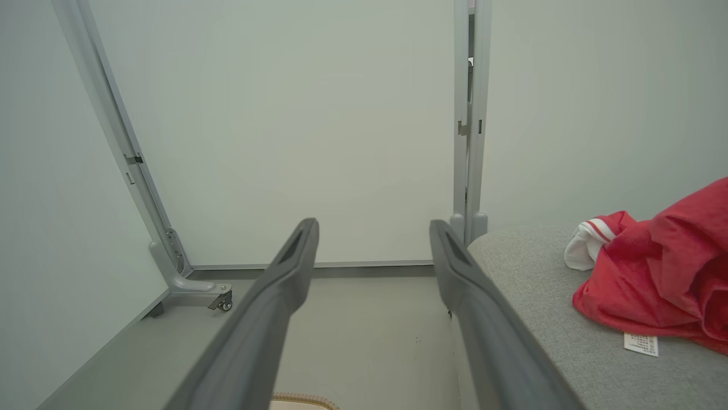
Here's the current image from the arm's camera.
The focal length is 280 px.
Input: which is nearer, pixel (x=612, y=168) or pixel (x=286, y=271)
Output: Pixel (x=286, y=271)
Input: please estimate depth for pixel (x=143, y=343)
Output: About 80.9 cm
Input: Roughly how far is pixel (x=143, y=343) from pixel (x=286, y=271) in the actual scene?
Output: About 104.2 cm
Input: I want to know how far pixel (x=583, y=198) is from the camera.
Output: About 75.3 cm
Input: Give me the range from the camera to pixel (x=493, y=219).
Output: About 81.2 cm
